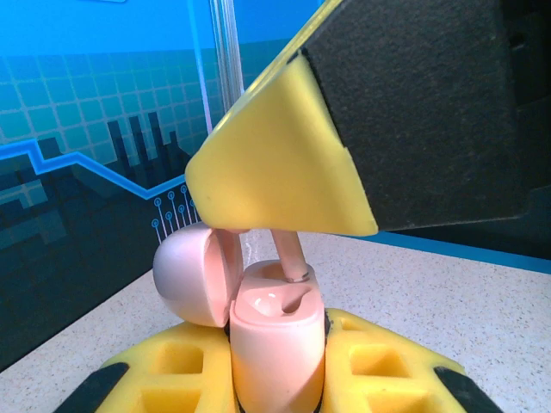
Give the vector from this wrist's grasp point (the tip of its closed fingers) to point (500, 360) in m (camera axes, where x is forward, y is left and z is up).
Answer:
(0.321, -0.280, -0.159)

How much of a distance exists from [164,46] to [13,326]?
1.747 feet

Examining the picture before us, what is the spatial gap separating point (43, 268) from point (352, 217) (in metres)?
0.579

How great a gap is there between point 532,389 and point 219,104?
29.16 inches

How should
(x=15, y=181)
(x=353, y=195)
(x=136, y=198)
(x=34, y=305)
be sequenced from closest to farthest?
(x=353, y=195)
(x=15, y=181)
(x=34, y=305)
(x=136, y=198)

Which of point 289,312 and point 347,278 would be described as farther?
point 347,278

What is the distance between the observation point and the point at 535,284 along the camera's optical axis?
0.536 meters

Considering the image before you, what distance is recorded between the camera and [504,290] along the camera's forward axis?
20.87 inches

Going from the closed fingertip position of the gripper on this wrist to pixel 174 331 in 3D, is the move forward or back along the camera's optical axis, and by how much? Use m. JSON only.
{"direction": "back", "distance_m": 0.018}

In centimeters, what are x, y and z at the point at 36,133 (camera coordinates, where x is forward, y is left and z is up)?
(47.3, 34.1, 10.3)

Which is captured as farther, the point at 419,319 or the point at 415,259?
the point at 415,259

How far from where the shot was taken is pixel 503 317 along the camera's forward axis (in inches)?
18.82

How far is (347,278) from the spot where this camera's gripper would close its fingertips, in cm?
52.8

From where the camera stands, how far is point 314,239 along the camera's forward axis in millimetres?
732

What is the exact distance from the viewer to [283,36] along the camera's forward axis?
696 mm

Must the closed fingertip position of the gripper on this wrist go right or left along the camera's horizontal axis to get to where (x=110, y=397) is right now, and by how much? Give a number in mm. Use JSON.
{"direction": "left", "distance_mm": 28}

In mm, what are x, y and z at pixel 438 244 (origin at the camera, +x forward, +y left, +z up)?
(679, -332, -79)

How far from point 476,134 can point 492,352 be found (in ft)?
1.600

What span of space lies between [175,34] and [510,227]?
0.739m

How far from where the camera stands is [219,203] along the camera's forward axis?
0.235 ft

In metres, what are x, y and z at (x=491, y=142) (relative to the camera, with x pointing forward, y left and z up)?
(0.056, -0.037, 0.011)

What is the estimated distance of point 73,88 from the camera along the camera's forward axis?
50.7 centimetres

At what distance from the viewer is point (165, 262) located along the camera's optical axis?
0.233 ft

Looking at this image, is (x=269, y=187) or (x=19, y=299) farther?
(x=19, y=299)

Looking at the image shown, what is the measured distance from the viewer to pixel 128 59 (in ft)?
1.901

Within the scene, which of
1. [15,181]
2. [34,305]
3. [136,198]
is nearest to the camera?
[15,181]
